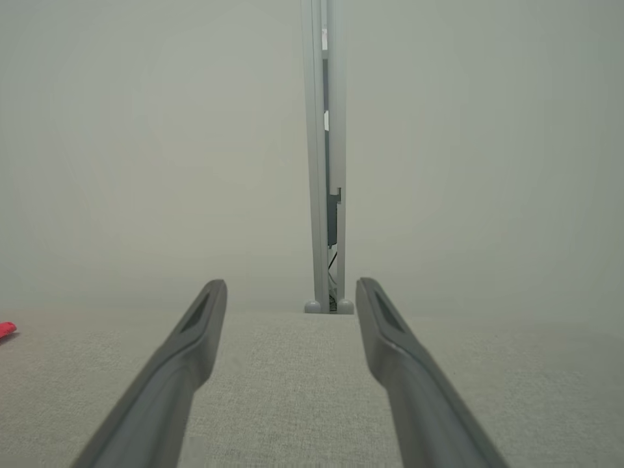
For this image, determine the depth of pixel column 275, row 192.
680 millimetres

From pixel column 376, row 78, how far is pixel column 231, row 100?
275 millimetres

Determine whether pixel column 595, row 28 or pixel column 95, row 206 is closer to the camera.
pixel column 595, row 28

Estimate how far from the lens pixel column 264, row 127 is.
648 millimetres

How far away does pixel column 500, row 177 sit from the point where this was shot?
638 millimetres

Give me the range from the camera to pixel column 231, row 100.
638 millimetres

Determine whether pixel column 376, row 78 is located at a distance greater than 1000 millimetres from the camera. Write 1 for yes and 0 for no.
0

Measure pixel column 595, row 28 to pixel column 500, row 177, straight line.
268 millimetres

